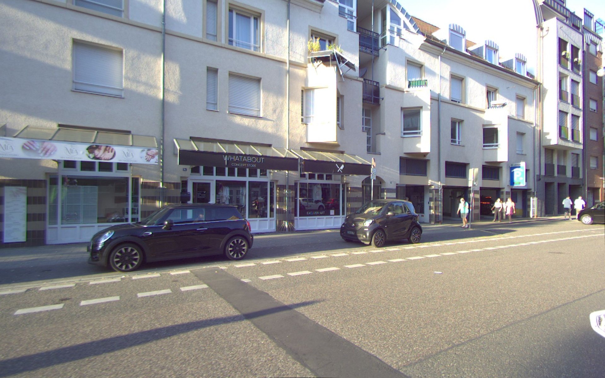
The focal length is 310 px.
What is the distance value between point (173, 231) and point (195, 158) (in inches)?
158

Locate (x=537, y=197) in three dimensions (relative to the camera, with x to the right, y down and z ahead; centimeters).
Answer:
(1943, 55, 2588)

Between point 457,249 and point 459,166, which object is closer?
point 457,249

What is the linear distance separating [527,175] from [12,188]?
30955 millimetres

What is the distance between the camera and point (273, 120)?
1368cm

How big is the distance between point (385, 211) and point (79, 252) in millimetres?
9224

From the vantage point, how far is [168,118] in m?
11.5

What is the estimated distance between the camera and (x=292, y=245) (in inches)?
400

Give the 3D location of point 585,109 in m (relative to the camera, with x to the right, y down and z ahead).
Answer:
(27.95, -7.82, 30.86)

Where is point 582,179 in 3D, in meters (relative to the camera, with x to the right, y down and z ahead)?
(26.96, -1.13, 30.15)

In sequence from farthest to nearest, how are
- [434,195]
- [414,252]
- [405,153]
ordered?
[434,195] > [405,153] > [414,252]

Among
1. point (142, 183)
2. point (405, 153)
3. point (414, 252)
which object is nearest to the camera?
point (414, 252)

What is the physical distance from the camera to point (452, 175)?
22.7m

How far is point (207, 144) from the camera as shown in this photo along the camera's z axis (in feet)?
40.2

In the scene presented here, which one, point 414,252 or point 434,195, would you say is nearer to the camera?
point 414,252

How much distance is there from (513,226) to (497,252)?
34.1ft

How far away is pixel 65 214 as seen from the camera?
10255 millimetres

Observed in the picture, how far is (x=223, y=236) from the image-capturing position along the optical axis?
7.88 meters

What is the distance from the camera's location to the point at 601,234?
1304 cm

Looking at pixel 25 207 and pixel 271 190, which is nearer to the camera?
pixel 25 207

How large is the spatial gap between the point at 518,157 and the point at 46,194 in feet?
95.3

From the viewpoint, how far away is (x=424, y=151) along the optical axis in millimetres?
17893

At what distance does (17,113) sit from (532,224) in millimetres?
23991
